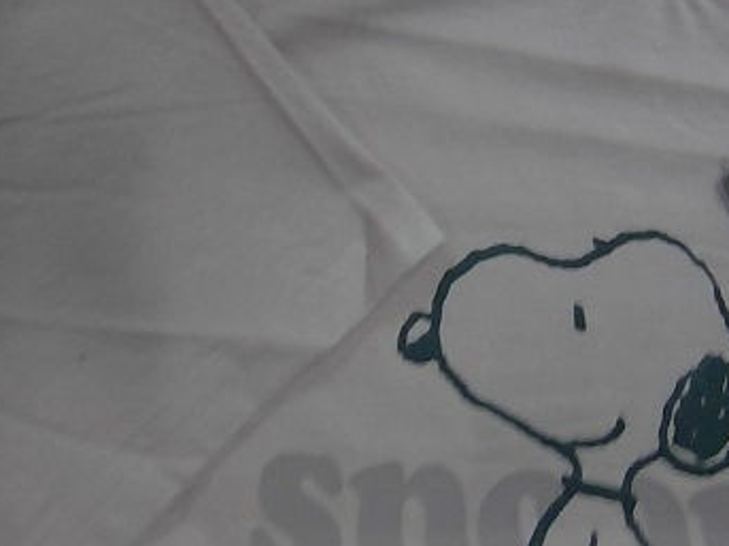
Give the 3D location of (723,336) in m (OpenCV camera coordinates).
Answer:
(0.117, 0.021, 0.335)

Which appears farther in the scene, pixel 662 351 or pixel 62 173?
pixel 662 351

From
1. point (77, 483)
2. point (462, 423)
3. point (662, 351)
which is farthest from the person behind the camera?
point (662, 351)

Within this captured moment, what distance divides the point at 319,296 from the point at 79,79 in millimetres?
92

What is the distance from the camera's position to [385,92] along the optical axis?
0.305 metres

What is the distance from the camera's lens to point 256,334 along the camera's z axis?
0.909 feet

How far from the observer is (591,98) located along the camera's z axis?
0.330 metres

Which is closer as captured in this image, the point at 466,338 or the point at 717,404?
the point at 466,338

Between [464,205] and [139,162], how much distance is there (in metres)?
0.100

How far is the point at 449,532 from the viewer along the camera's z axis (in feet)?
0.951

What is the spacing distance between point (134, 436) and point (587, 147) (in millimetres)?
171

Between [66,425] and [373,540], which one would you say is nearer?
[66,425]

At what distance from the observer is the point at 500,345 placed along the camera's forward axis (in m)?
0.305

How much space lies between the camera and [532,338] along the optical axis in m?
0.309

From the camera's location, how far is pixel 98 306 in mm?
263

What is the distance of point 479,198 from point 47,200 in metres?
0.130

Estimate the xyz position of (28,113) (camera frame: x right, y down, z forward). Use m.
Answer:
(-0.092, -0.044, 0.266)

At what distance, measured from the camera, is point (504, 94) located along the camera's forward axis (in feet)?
1.048

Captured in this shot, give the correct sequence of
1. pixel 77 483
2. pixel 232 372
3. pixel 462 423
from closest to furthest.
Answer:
pixel 77 483
pixel 232 372
pixel 462 423

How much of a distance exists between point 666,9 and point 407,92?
0.339ft

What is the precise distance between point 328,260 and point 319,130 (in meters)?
0.039

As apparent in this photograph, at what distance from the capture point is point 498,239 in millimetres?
310

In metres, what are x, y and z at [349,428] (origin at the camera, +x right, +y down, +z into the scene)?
(-0.004, 0.045, 0.284)
